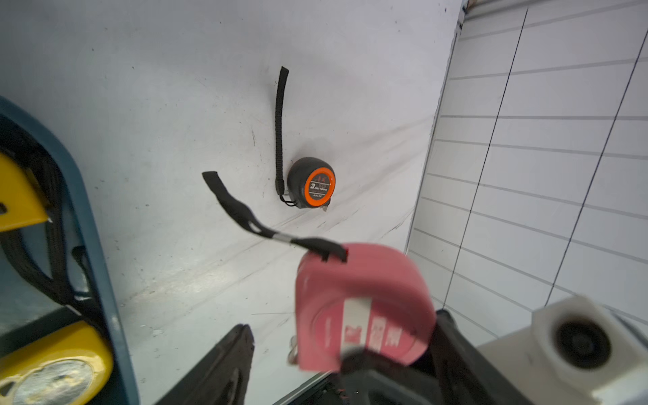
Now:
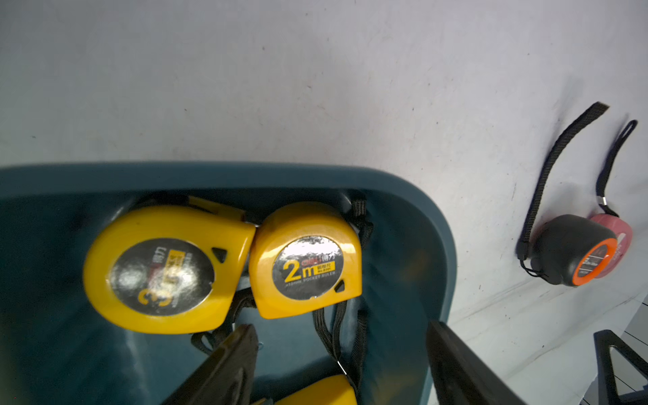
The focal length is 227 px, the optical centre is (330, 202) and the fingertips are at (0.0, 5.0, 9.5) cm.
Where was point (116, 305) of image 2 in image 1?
out of view
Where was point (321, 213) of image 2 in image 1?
out of view
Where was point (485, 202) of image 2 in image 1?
[224, 145]
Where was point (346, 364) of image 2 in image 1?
[84, 309]
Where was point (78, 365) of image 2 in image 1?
out of view
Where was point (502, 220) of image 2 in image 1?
[251, 163]
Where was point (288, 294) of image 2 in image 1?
out of view
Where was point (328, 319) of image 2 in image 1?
[45, 264]
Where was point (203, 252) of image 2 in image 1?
out of view
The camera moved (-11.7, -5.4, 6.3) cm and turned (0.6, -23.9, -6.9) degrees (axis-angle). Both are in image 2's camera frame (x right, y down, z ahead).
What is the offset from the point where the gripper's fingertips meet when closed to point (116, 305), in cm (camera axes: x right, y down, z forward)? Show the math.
Match in image 1: out of view, so can't triangulate
Depth by eye ≈ 8.6 cm
Right of the camera ≈ -8.2 cm
Down from the camera ≈ 3.7 cm
Offset = (right, down, depth) − fingertips = (-8.2, 3.7, 8.6) − (0.0, 5.0, 9.5) = (-8.2, -1.3, -0.9) cm
Is that point where the fingertips would close? no
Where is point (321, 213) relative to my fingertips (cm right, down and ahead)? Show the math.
Match in image 1: out of view, so can't triangulate
Depth by eye ≈ 11.2 cm
Right of the camera = (x − centre x) × depth / focal length = (321 − 330) × 11.2 / 227 = -0.4 cm
Down from the camera = (y − centre y) × depth / focal length = (213 − 202) × 11.2 / 227 = 0.5 cm
Offset = (right, down, depth) − fingertips = (-0.4, 0.5, 11.2) − (0.0, 5.0, 9.5) = (-0.4, -4.5, 1.7) cm
Is that point where the fingertips would close? no
